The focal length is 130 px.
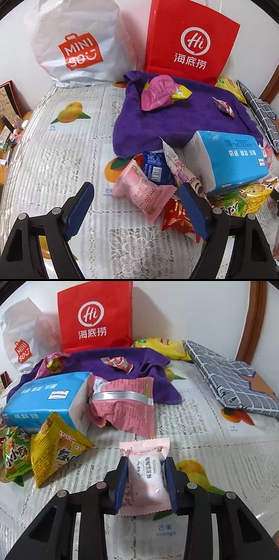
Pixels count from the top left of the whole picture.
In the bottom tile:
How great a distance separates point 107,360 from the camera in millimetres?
285

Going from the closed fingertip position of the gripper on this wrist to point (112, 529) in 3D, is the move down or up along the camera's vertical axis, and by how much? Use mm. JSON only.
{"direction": "down", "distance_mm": 50}

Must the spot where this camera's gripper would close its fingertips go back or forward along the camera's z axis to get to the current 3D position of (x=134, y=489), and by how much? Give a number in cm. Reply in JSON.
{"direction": "back", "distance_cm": 3.4}

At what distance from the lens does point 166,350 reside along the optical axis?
35.4 cm

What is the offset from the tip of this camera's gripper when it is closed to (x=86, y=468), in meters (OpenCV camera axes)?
(-0.067, 0.009, 0.004)

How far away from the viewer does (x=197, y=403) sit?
0.210m

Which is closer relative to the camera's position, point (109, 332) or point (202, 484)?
point (202, 484)

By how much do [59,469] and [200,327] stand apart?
568 millimetres

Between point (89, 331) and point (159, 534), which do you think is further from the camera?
point (89, 331)

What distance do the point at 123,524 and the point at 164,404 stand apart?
0.175m

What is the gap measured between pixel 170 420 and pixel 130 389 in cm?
7.4

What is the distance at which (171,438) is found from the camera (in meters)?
0.161

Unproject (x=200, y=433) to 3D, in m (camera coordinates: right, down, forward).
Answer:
(0.082, 0.017, 0.165)

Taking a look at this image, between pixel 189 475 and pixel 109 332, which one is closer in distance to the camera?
pixel 189 475

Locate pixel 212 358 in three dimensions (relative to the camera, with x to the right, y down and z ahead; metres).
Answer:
(0.243, -0.215, 0.365)

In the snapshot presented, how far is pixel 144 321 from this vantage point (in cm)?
37.2

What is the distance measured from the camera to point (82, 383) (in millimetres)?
147

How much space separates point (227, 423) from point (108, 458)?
0.182m

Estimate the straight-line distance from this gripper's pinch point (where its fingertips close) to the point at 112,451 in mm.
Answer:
45

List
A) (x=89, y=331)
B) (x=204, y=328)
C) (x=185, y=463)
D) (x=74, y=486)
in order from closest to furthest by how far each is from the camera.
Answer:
(x=74, y=486)
(x=185, y=463)
(x=89, y=331)
(x=204, y=328)

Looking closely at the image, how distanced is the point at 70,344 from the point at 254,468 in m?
0.541

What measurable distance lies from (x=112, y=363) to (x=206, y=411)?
0.212 meters

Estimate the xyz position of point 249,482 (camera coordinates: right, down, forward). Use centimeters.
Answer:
(13.4, 7.5, 10.7)

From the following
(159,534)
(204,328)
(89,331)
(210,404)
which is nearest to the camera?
(159,534)

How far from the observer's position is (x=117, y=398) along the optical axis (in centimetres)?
14.0

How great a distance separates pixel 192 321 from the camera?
1.163 ft

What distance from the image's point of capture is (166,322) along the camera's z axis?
1.215ft
